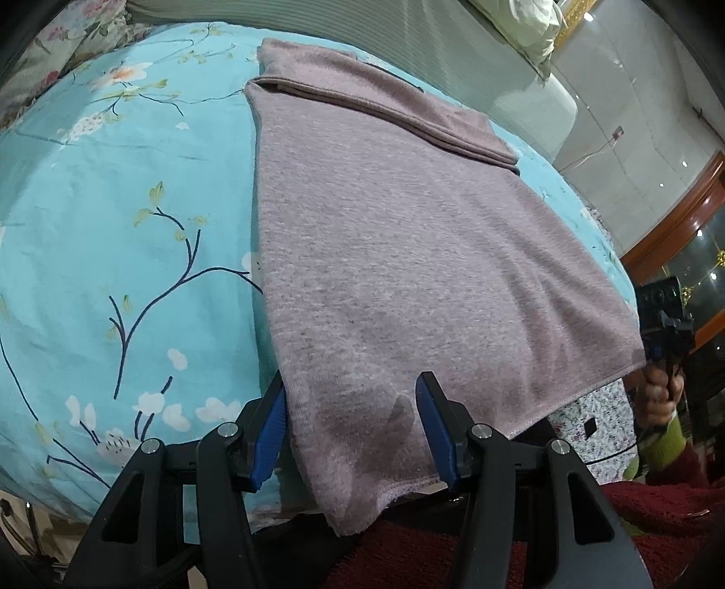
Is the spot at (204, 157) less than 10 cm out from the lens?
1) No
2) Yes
1) No
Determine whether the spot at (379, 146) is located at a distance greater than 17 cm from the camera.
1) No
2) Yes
2) Yes
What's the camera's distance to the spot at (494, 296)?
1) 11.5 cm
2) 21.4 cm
2) 21.4 cm
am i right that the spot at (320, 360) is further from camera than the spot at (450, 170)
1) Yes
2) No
2) No
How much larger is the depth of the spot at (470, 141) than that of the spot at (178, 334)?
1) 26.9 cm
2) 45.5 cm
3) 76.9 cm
1) 26.9 cm
